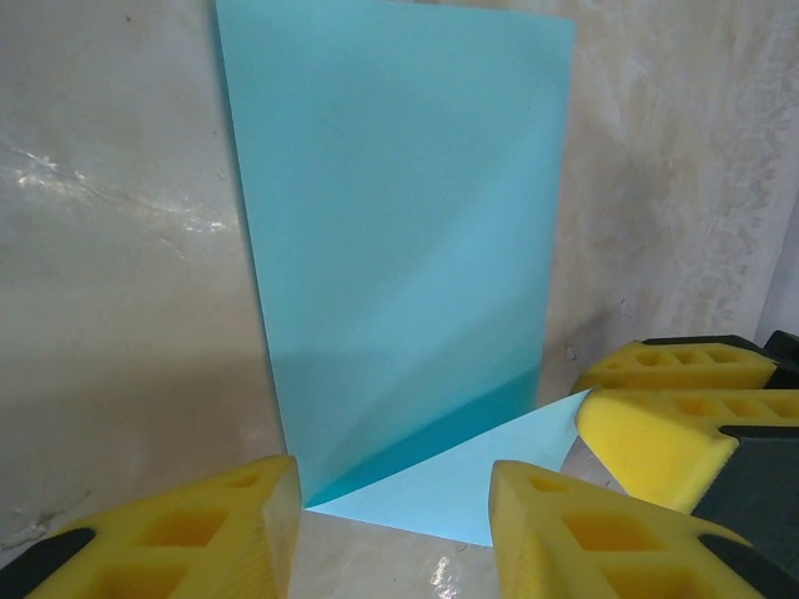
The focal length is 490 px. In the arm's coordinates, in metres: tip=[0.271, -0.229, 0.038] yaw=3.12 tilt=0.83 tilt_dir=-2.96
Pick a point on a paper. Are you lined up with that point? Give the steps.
Paper: pixel (397, 127)
Where the gripper would land if lowered straight down: (315, 433)
Offset right in the image: about 0.024 m
Offset up in the image: about 0.066 m
Image right, in the arm's axes = (cos(yaw), sin(yaw)) = (cos(3.12), sin(3.12)) = (-1.000, 0.022)
Image up, in the arm's axes = (-sin(yaw), cos(yaw)) = (-0.022, -1.000)
Move = offset right * image right + offset up * image up = 0.024 * (-1.000, 0.022) + 0.066 * (-0.022, -1.000) = (-0.025, -0.065) m
New position = tip + move = (0.271, -0.229) + (-0.025, -0.065) = (0.246, -0.294) m
Distance to move = sqrt((-0.025)^2 + (-0.065)^2) = 0.070 m
Lined up (within 0.02 m)? 0.070 >= 0.02, so no
